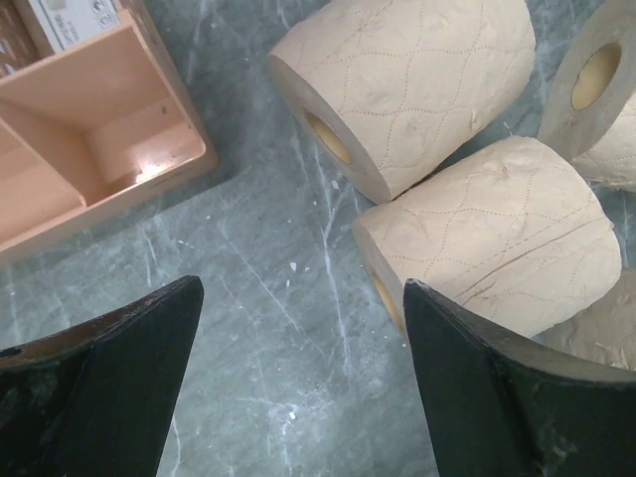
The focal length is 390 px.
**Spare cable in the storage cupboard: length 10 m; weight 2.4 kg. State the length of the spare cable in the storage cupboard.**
The spare cable is 10 m long.

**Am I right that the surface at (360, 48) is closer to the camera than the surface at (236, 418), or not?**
Yes

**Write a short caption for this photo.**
Paper rolls beside a bin on a marbled surface

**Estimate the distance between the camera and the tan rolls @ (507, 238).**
Its depth is about 7.3 inches.

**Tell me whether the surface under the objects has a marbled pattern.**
Yes, the surface has a marbled pattern.

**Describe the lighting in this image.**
Soft and fairly even, with a small glare spot

